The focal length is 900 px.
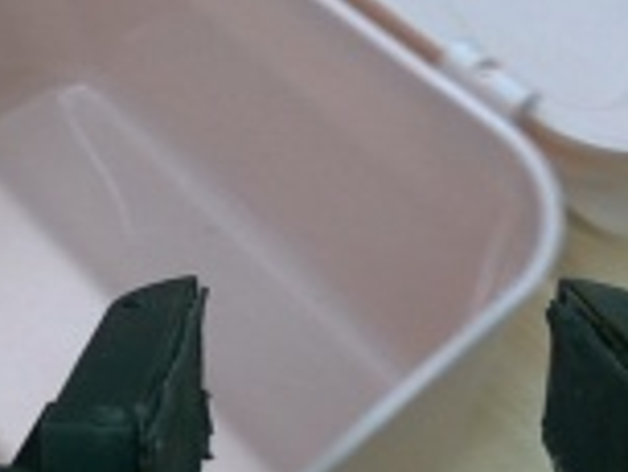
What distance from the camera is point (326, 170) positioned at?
0.23 metres

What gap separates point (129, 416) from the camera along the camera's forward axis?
0.07m

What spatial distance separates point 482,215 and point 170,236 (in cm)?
14.8

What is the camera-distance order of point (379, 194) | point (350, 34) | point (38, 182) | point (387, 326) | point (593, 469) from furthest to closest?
point (38, 182)
point (387, 326)
point (379, 194)
point (350, 34)
point (593, 469)

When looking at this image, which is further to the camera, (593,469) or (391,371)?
(391,371)

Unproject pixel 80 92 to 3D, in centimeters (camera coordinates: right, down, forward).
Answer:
(-9.0, -5.5, 34.4)

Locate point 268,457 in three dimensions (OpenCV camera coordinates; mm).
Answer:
(-14, 68, 268)

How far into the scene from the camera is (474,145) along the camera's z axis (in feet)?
0.58

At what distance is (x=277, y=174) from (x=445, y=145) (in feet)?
0.29

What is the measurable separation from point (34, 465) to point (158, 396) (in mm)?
12

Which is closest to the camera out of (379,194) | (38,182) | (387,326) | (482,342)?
(482,342)

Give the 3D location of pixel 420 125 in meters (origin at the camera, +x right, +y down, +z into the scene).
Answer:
(0.022, -0.023, 0.188)

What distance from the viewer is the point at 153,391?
7.6 centimetres

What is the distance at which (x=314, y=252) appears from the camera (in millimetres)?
280

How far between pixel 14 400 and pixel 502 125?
0.18m

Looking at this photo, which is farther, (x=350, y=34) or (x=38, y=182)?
(x=38, y=182)

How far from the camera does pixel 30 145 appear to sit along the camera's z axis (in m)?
0.33

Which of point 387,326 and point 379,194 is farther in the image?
point 387,326

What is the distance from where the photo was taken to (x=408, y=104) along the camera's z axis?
0.613 ft

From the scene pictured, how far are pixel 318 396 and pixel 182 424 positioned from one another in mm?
198

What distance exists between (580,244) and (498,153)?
0.482ft

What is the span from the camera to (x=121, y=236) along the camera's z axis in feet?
1.02

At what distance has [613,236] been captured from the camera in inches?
12.11
